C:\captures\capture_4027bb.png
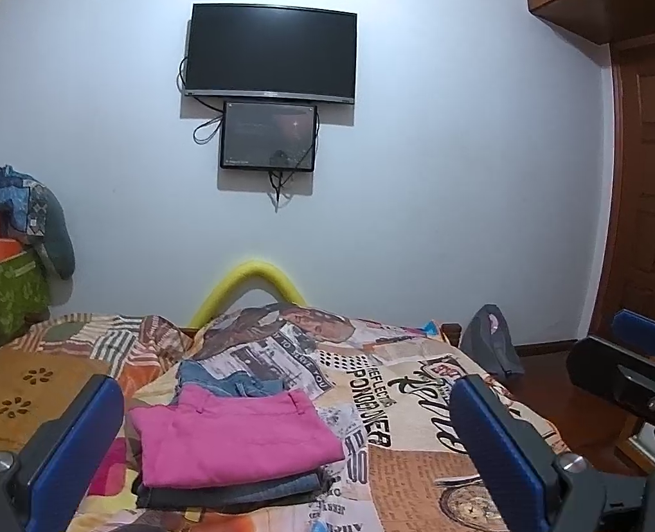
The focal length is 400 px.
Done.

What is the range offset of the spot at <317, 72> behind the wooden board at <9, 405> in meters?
0.96

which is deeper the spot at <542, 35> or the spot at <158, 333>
spot at <542, 35>

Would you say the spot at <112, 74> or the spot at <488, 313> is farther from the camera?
spot at <488, 313>

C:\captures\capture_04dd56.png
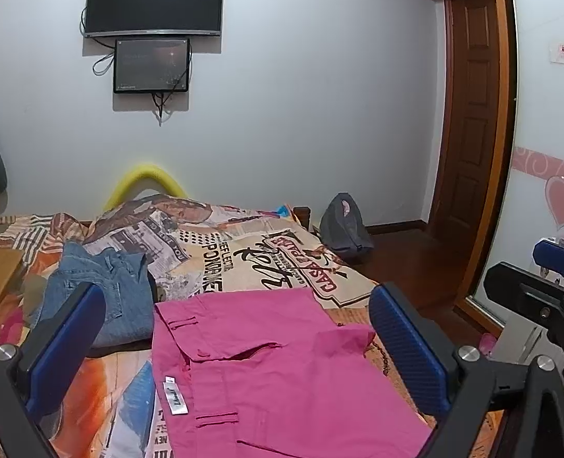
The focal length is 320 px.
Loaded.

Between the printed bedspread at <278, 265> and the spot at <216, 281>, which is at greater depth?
printed bedspread at <278, 265>

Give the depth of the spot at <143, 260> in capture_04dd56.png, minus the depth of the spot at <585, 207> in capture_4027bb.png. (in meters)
-1.36

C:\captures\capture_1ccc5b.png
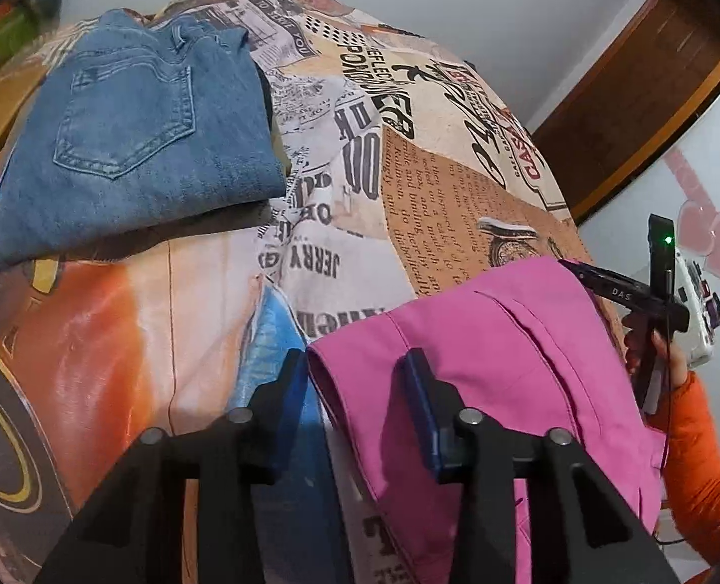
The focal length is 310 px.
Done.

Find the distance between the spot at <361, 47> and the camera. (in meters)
0.39

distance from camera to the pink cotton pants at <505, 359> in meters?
0.12

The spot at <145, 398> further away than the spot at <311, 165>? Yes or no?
no

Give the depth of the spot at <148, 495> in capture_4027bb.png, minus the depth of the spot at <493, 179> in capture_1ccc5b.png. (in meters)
0.13

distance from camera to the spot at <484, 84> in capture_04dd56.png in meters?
1.68

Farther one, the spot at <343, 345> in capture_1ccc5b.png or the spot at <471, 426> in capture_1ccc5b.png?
spot at <343, 345> in capture_1ccc5b.png

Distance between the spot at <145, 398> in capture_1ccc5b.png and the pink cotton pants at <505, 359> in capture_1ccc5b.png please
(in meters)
0.17

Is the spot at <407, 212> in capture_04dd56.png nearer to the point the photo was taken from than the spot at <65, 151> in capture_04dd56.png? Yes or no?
no

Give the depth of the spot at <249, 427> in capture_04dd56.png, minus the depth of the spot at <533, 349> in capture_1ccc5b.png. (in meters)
0.16

